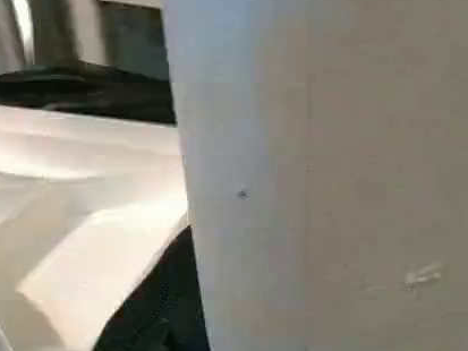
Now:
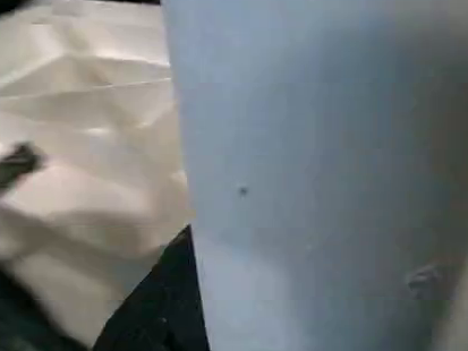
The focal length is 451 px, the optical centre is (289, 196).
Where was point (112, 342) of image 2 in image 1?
on the gripper
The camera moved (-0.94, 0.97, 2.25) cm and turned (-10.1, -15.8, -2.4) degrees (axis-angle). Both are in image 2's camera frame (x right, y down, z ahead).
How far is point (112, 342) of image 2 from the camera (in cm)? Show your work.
In image 1: it moves with the camera, so can't triangulate
Depth by eye ≈ 6.6 cm
